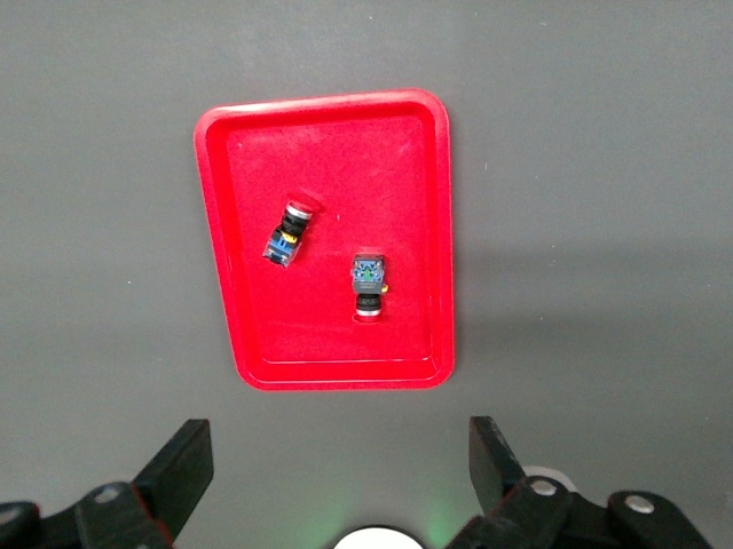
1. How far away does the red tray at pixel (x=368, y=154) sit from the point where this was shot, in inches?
18.8 inches from the camera.
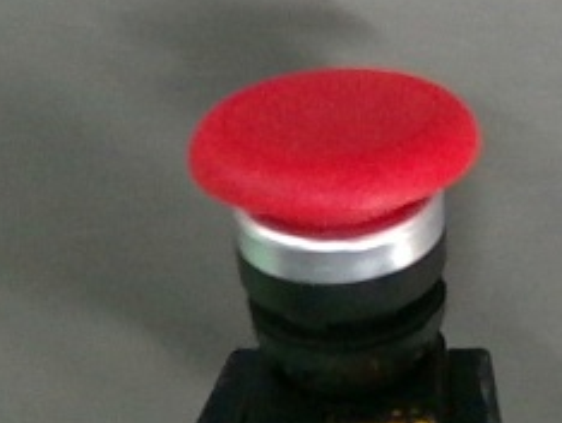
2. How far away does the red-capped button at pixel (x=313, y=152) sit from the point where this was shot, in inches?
4.7 inches from the camera.
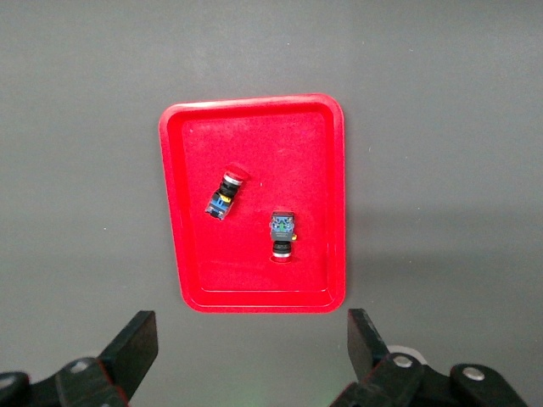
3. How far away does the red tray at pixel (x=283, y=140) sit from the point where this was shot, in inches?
19.3 inches from the camera.
